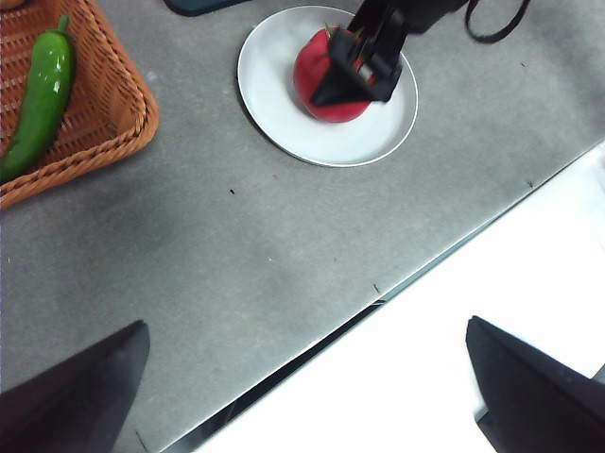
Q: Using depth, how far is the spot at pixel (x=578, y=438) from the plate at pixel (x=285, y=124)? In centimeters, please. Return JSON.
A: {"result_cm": 37.7}
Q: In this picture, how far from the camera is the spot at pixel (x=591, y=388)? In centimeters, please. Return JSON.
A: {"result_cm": 8.2}
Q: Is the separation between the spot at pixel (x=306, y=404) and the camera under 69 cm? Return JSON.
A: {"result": true}
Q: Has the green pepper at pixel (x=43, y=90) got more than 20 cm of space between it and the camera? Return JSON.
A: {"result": true}
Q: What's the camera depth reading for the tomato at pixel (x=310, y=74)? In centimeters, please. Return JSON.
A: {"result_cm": 39.2}
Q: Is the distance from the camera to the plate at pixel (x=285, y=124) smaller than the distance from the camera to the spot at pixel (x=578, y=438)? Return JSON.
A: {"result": false}
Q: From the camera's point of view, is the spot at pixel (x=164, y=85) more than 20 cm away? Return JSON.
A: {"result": true}
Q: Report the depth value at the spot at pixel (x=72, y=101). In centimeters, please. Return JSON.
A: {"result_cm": 36.9}
